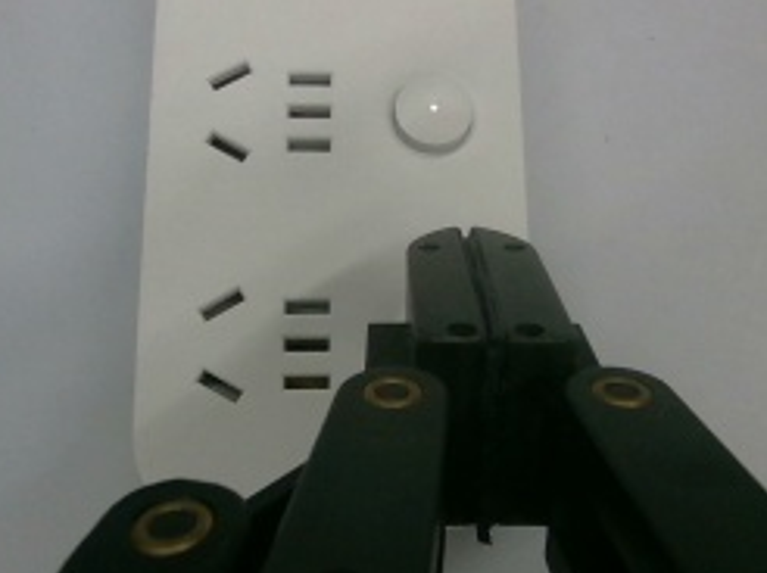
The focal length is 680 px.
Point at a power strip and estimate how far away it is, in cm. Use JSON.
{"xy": [338, 135], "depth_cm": 12.5}
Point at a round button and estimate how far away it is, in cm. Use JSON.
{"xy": [434, 104], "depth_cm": 12.6}
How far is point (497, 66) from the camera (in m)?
0.13
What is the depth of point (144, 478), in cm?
11.4
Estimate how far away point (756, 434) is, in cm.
15.0
